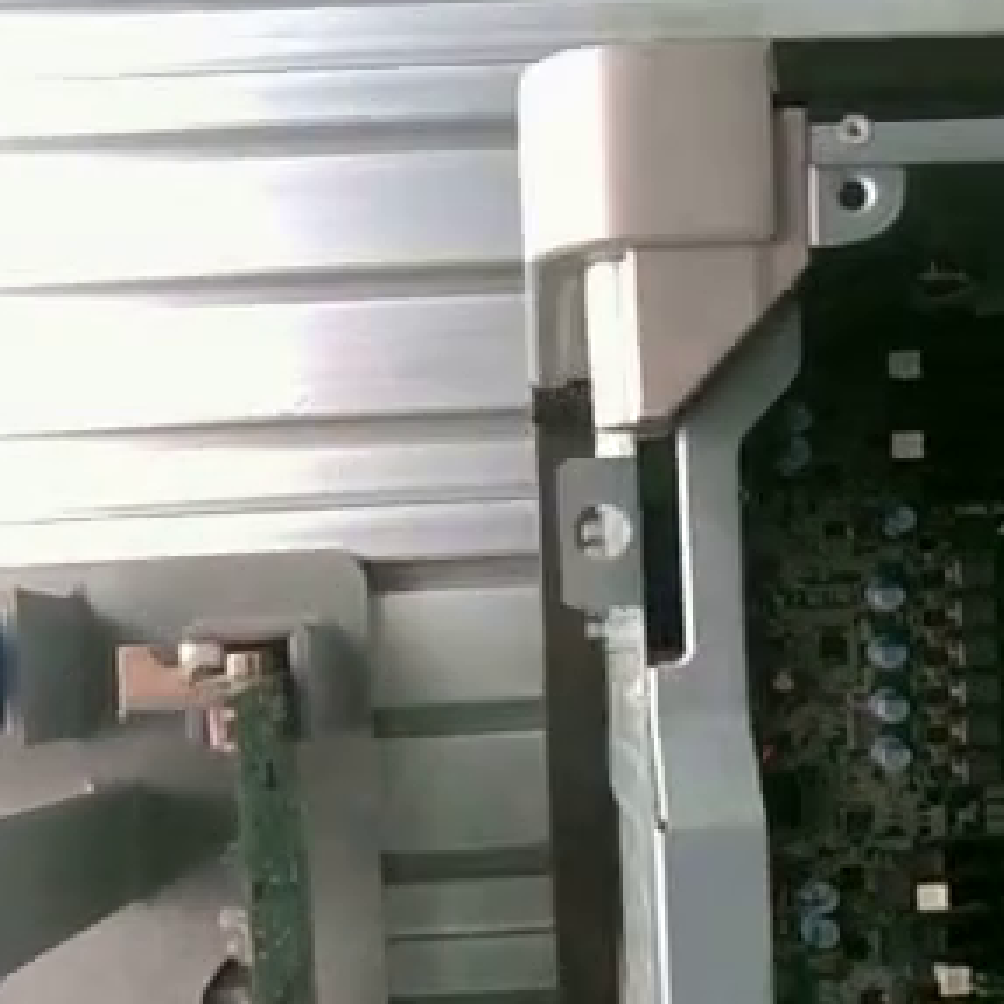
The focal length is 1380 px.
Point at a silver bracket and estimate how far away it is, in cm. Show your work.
Position in the image: (599, 498)
Endpoints: (598, 460), (598, 613)
Size in pixels = 613 - 460 = 153 px
Actual size: about 2.5 cm
Depth = focal length * actual size / size in pixels = 1380 * 2.5 / 153 = 22.5 cm
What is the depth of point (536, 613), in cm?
37.8
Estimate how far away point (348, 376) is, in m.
0.375
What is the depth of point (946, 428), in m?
0.356
